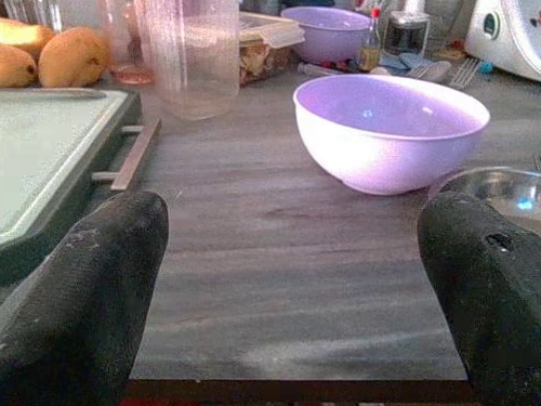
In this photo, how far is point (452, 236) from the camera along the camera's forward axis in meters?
0.086

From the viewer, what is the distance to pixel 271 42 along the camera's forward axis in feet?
1.609

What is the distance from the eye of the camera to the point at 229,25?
1.344ft

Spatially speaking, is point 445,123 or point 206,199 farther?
point 445,123

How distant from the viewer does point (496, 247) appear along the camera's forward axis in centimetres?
7.3

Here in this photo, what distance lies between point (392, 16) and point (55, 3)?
0.499 m

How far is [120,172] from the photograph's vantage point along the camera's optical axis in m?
0.300

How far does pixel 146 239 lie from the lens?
3.37 inches

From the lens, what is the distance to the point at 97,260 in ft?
0.217

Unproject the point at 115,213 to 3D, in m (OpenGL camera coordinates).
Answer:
(-0.029, -0.002, -0.079)

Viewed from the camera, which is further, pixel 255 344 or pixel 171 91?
pixel 171 91

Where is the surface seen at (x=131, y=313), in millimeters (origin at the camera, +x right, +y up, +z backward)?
(-25, -20, -79)

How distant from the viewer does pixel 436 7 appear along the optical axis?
0.718 m

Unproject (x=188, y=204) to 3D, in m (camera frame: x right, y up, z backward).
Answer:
(-0.057, 0.000, -0.296)

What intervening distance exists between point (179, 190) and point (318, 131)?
0.109m

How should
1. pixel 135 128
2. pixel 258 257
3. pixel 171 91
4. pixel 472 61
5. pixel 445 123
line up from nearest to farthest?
pixel 258 257, pixel 445 123, pixel 135 128, pixel 171 91, pixel 472 61

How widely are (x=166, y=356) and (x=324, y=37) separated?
0.504m

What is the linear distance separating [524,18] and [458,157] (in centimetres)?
37.9

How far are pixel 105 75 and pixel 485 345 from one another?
55.4cm

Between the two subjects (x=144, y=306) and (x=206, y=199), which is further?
(x=206, y=199)

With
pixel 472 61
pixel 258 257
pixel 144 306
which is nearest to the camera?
pixel 144 306

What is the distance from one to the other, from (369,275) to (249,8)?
1.915 ft

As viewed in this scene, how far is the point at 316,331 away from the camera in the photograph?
0.207m
